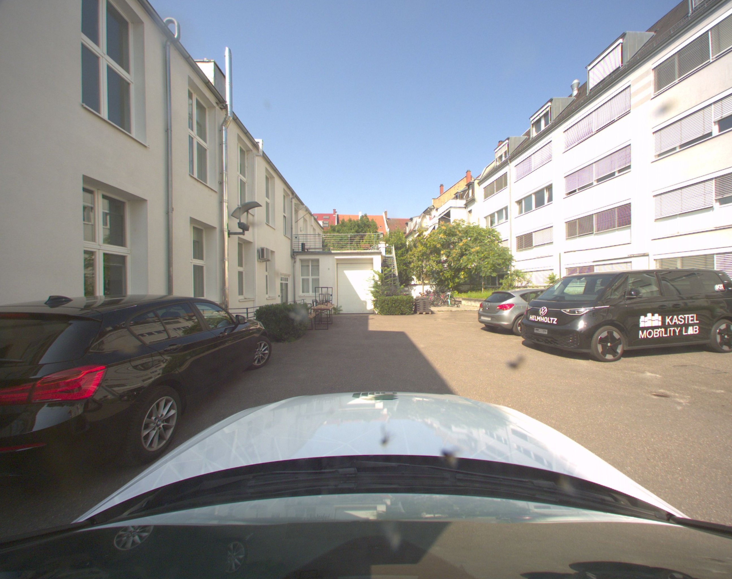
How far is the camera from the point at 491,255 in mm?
21882

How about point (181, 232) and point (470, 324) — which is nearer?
point (181, 232)

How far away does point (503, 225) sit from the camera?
25.6 m

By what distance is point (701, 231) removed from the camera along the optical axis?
11624 mm

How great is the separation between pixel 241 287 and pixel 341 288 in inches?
302

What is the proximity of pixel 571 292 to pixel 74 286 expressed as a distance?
9776mm

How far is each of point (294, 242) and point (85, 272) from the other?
13.6m

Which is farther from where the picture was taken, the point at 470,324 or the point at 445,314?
the point at 445,314

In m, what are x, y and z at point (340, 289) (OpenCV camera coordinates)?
(-2.09, 0.14, 18.50)

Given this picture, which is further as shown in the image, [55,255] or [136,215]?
[136,215]

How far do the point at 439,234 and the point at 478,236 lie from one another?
11.0 ft

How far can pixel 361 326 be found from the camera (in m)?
11.0

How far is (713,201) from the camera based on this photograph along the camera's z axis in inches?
445

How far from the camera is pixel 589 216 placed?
16872 millimetres

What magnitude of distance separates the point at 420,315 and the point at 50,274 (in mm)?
13561

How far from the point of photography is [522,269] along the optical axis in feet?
75.7

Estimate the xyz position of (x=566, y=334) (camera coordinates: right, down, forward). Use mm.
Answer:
(4097, 962, 5742)

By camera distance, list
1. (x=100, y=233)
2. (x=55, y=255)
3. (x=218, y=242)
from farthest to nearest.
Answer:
1. (x=218, y=242)
2. (x=100, y=233)
3. (x=55, y=255)

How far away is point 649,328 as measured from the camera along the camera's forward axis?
5.74m

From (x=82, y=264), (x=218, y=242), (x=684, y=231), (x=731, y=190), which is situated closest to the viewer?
(x=82, y=264)

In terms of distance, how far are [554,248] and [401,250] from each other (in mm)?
13739

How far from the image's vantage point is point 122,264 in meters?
6.14

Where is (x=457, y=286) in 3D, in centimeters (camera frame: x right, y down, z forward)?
(839, -12, 2674)
